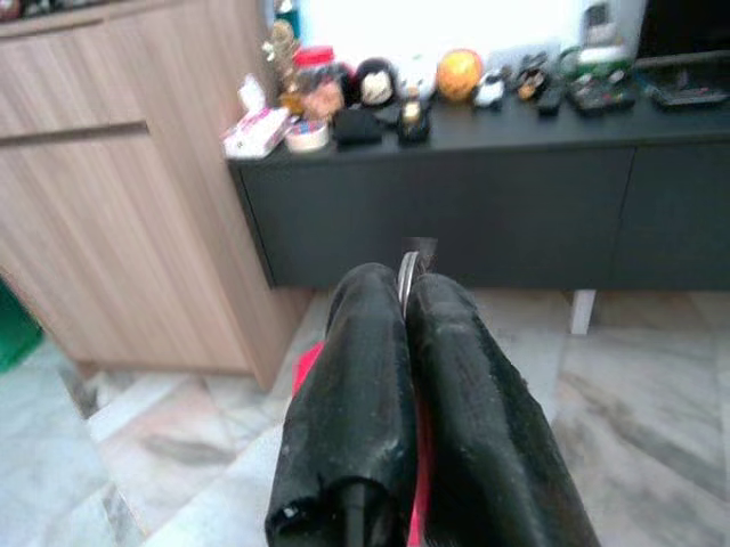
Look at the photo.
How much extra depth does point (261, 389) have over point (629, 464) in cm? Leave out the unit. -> 25.3
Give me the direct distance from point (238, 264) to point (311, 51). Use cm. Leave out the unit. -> 51.0
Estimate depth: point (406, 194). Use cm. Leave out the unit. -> 95.1
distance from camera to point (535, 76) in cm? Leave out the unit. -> 103.9
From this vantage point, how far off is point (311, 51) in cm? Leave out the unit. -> 105.0
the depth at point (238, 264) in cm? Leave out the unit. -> 104.0
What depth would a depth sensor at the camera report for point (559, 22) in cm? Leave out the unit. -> 108.9
